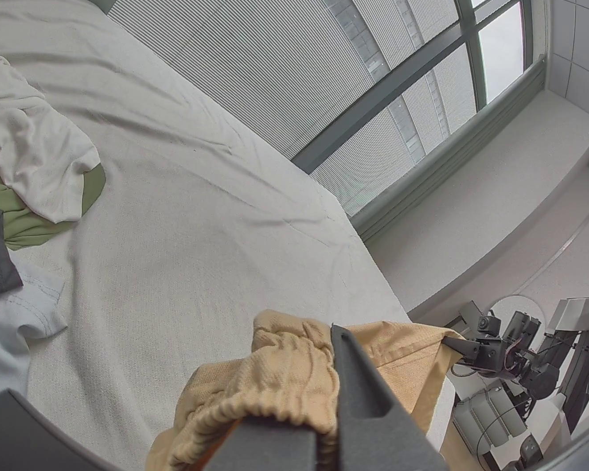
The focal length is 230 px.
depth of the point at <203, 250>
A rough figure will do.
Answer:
Approximately 37 centimetres.
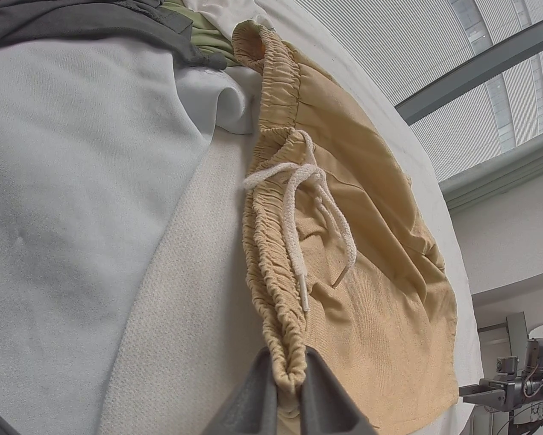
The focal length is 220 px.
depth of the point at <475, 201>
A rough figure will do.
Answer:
Approximately 145 centimetres.
